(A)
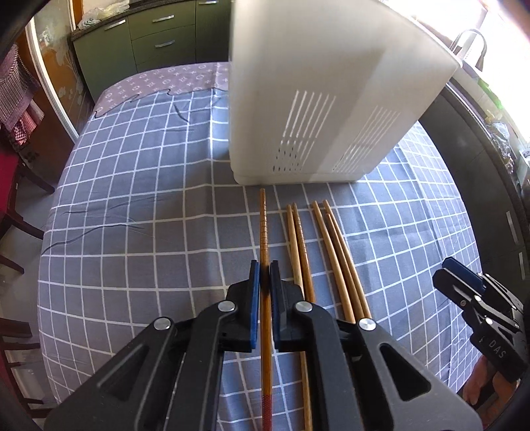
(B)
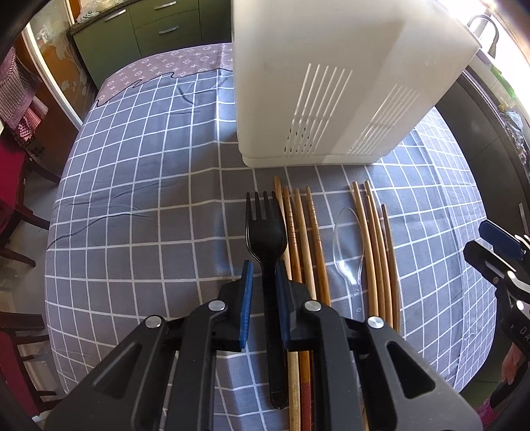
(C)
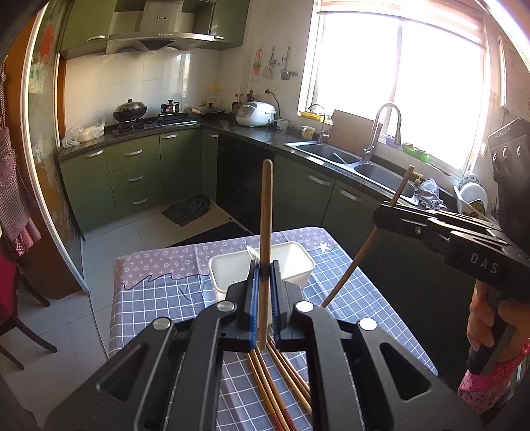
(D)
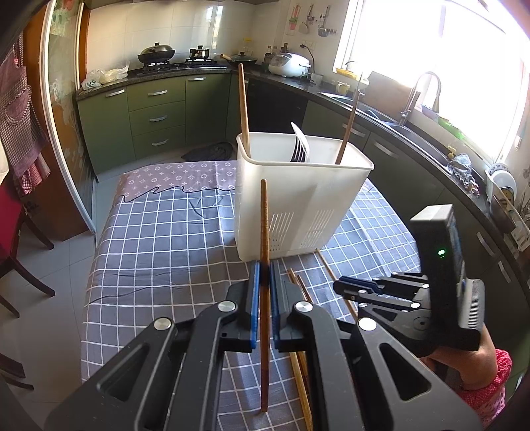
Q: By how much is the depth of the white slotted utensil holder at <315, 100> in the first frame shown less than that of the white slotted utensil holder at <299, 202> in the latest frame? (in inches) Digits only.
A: 4.4
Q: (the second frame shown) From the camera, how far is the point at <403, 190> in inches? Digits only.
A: 6.6
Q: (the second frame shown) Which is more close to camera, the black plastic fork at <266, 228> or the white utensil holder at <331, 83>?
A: white utensil holder
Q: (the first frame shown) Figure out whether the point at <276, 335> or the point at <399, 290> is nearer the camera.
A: point at <276, 335>
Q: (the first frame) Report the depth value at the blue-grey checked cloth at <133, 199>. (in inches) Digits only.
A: 6.0
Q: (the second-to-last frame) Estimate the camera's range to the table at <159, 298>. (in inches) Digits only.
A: 14.3
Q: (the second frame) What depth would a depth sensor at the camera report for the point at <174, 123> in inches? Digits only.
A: 6.8
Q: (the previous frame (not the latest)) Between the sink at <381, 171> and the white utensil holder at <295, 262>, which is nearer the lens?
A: white utensil holder
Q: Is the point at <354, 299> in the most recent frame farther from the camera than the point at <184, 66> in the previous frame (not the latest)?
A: No.
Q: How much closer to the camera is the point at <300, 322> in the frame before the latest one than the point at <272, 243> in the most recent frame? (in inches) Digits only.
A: 7.1
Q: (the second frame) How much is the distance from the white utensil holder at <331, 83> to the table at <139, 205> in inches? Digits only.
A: 6.2
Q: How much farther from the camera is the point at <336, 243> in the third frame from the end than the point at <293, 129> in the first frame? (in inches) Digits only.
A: 1.2
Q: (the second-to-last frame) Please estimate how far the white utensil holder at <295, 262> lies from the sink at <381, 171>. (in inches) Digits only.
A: 43.6
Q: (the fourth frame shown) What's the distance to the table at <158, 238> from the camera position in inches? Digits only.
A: 10.9
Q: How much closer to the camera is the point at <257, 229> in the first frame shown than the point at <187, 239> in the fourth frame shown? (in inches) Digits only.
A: 5.0
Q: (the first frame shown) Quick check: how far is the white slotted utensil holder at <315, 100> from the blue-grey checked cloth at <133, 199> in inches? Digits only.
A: 6.4
